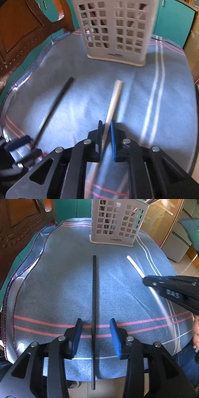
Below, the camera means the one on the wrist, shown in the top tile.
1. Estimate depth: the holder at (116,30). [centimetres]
The holder at (116,30) sits 12.8 cm from the camera.
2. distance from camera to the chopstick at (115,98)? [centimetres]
From where the picture was taken, the chopstick at (115,98) is about 14.1 cm away.
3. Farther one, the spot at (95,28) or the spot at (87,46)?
Comparing how far the spot at (95,28) and the spot at (87,46) are from the camera, the farther is the spot at (87,46).
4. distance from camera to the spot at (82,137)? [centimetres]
In camera coordinates, the spot at (82,137) has a depth of 12.0 cm.
